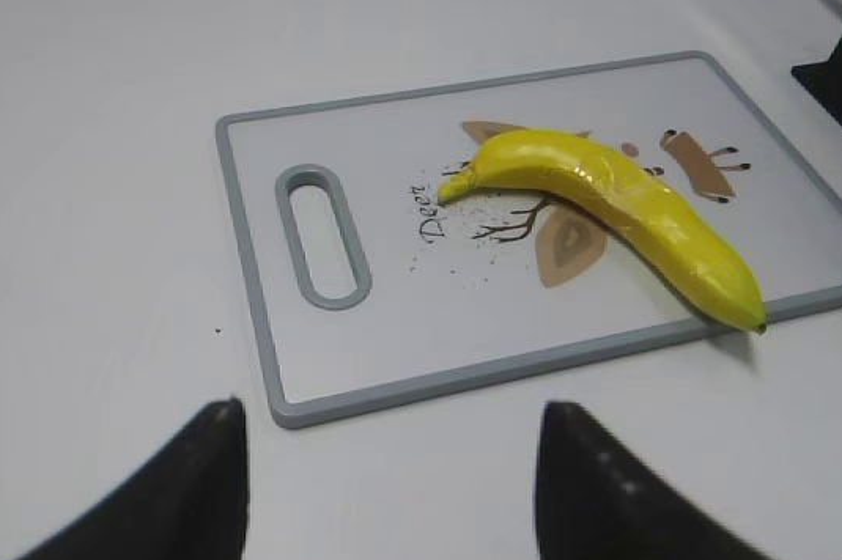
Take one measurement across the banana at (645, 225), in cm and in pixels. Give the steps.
Physical size ≈ 15.9 cm
Endpoints: (477, 155), (750, 270)
Size in the image = sqrt((750 - 477)^2 + (270 - 155)^2) = 296 px
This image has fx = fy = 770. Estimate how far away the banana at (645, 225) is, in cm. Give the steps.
Depth = focal length * physical size / size in the image = 770 * 15.9 / 296 = 41.4 cm
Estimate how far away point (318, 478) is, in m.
0.36
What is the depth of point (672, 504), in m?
0.09
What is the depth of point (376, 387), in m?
0.38
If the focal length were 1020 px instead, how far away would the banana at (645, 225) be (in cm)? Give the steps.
Depth = focal length * physical size / size in the image = 1020 * 15.9 / 296 = 54.8 cm
